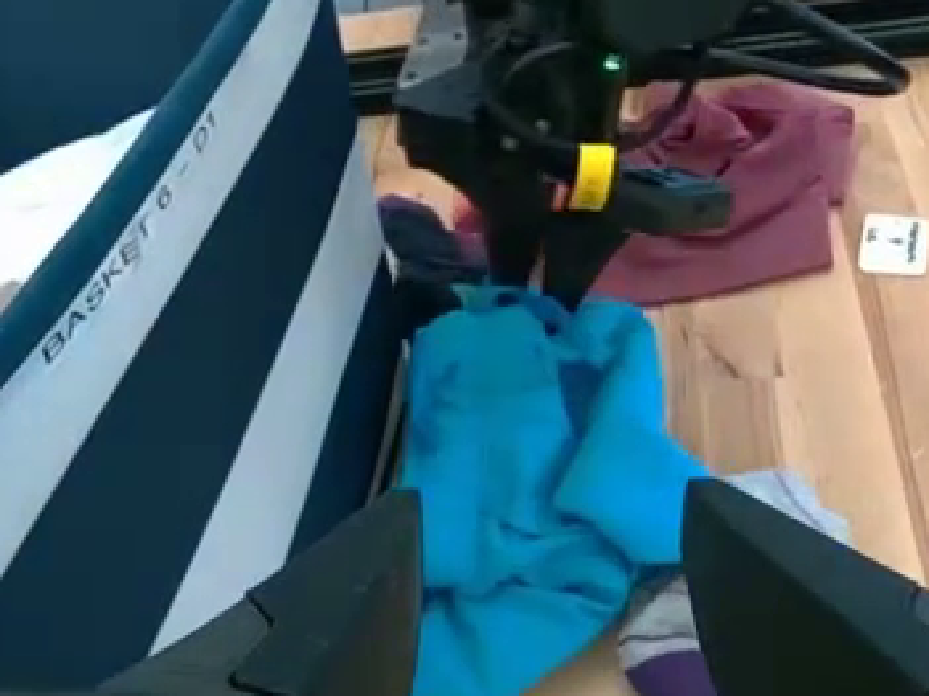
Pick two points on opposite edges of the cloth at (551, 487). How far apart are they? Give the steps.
Physical span: about 16.9 cm
Edge pixels: (550, 299), (553, 667)
Apparent span = sqrt((553 - 550)^2 + (667 - 299)^2) = 368 px
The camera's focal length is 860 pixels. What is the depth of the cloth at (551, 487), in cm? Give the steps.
Depth = focal length * physical span / apparent span = 860 * 16.9 / 368 = 39.5 cm
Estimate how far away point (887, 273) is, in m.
0.474
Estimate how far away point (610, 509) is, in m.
0.355
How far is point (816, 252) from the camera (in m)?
0.488
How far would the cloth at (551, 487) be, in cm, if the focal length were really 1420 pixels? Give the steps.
Depth = focal length * physical span / apparent span = 1420 * 16.9 / 368 = 65.2 cm
